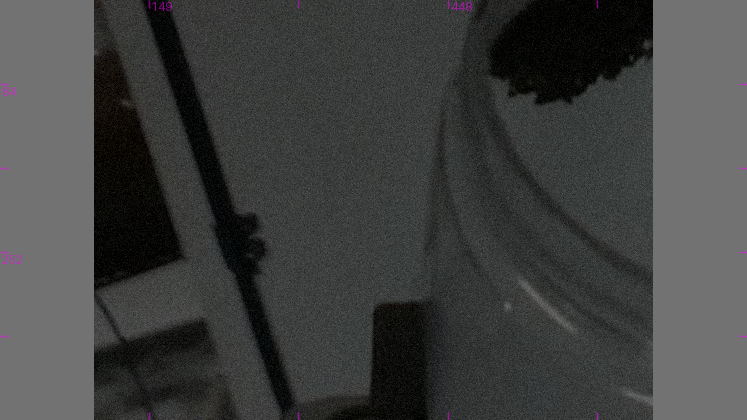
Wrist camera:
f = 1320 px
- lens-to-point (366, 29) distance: 1071 mm
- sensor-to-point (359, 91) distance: 1083 mm
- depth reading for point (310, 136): 1096 mm
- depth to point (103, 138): 1618 mm
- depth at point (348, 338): 1136 mm
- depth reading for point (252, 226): 924 mm
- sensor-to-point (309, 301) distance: 1130 mm
